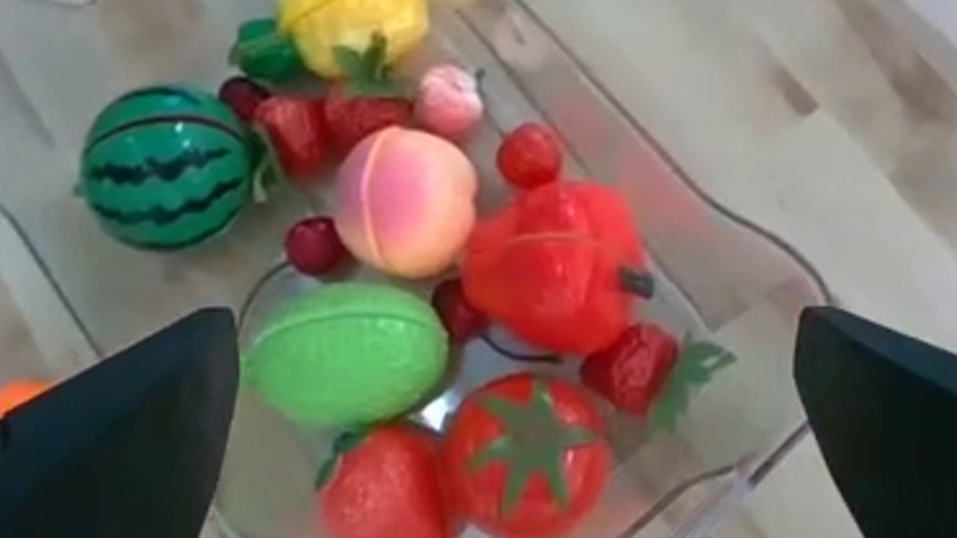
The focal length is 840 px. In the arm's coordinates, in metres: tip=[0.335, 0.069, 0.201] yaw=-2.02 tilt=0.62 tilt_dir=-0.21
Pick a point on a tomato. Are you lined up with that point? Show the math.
Tomato: pixel (523, 456)
Going straight down, the gripper lands at: (583, 384)
Gap right in the image: about -0.018 m
Gap up in the image: about -0.023 m
Image right, in the arm's axes = (cos(yaw), sin(yaw)) = (cos(-2.02), sin(-2.02)) = (-0.434, -0.901)
Image up, in the arm's axes = (-sin(yaw), cos(yaw)) = (0.901, -0.434)
Move = gap right * image right + gap up * image up = -0.018 * (-0.434, -0.901) + (-0.023) * (0.901, -0.434) = (-0.013, 0.026) m
Goal = tip + move = (0.335, 0.069) + (-0.013, 0.026) = (0.322, 0.095) m
Distance to move = sqrt((-0.013)^2 + 0.026^2) = 0.029 m
Lined up (within 0.02 m)? 0.029 >= 0.02, so no
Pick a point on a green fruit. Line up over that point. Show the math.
Green fruit: pixel (343, 353)
Going straight down, the gripper lands at: (583, 384)
Gap right in the image: about -0.078 m
Gap up in the image: about 0.009 m
Image right, in the arm's axes = (cos(yaw), sin(yaw)) = (cos(-2.02), sin(-2.02)) = (-0.434, -0.901)
Image up, in the arm's axes = (-sin(yaw), cos(yaw)) = (0.901, -0.434)
Move = gap right * image right + gap up * image up = -0.078 * (-0.434, -0.901) + 0.009 * (0.901, -0.434) = (0.042, 0.066) m
Goal = tip + move = (0.335, 0.069) + (0.042, 0.066) = (0.377, 0.135) m
Distance to move = sqrt(0.042^2 + 0.066^2) = 0.078 m
Lined up before moving (within 0.02 m)? 0.078 >= 0.02, so no
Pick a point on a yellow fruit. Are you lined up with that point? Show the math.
Yellow fruit: pixel (351, 6)
Going straight down, the gripper lands at: (583, 384)
Gap right in the image: about -0.079 m
Gap up in the image: about 0.135 m
Image right, in the arm's axes = (cos(yaw), sin(yaw)) = (cos(-2.02), sin(-2.02)) = (-0.434, -0.901)
Image up, in the arm's axes = (-sin(yaw), cos(yaw)) = (0.901, -0.434)
Move = gap right * image right + gap up * image up = -0.079 * (-0.434, -0.901) + 0.135 * (0.901, -0.434) = (0.156, 0.013) m
Goal = tip + move = (0.335, 0.069) + (0.156, 0.013) = (0.491, 0.082) m
Distance to move = sqrt(0.156^2 + 0.013^2) = 0.157 m
Lined up (within 0.02 m)? 0.157 >= 0.02, so no
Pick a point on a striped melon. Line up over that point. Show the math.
Striped melon: pixel (163, 168)
Going straight down, the gripper lands at: (583, 384)
Gap right in the image: about -0.142 m
Gap up in the image: about 0.073 m
Image right, in the arm's axes = (cos(yaw), sin(yaw)) = (cos(-2.02), sin(-2.02)) = (-0.434, -0.901)
Image up, in the arm's axes = (-sin(yaw), cos(yaw)) = (0.901, -0.434)
Move = gap right * image right + gap up * image up = -0.142 * (-0.434, -0.901) + 0.073 * (0.901, -0.434) = (0.127, 0.096) m
Goal = tip + move = (0.335, 0.069) + (0.127, 0.096) = (0.462, 0.165) m
Distance to move = sqrt(0.127^2 + 0.096^2) = 0.159 m
Lined up before moving (within 0.02 m)? 0.159 >= 0.02, so no
